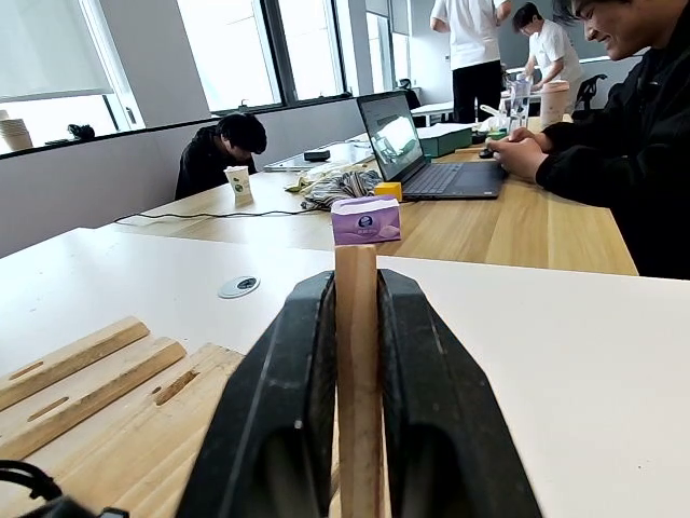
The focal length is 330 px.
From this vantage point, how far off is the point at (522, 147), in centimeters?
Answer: 77.5
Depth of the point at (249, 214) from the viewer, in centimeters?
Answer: 88.9
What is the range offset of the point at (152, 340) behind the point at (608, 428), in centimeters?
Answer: 17.8
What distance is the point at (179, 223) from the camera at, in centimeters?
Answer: 90.0
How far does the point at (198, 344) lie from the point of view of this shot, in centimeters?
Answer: 37.6
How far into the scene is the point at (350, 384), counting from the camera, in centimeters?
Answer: 9.0
